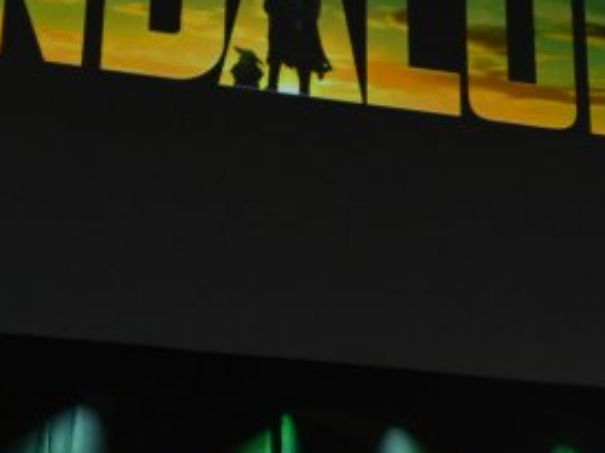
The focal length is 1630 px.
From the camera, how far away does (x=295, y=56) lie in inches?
313

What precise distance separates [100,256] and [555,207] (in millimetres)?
2301

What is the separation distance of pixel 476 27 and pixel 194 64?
4.96 feet

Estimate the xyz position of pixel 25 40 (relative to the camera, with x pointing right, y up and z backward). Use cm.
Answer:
(-129, 87, -755)

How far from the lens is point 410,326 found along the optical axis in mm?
7727

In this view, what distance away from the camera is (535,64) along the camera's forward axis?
27.4ft

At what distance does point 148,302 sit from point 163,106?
95cm

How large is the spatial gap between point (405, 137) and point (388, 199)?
336mm

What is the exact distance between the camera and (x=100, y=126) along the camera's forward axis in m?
7.56

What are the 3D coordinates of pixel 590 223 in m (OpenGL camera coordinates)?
(1.43, 0.02, -8.16)

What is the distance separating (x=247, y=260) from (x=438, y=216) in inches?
39.4

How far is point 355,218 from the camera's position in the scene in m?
7.79

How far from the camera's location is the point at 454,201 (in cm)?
798

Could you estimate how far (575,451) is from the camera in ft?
31.4

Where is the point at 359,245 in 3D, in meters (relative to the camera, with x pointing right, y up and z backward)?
(0.27, -0.09, -7.76)

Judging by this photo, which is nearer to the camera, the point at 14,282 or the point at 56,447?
the point at 14,282

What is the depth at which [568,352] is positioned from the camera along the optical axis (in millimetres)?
7917

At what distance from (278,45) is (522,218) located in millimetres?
1474

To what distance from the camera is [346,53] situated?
800cm
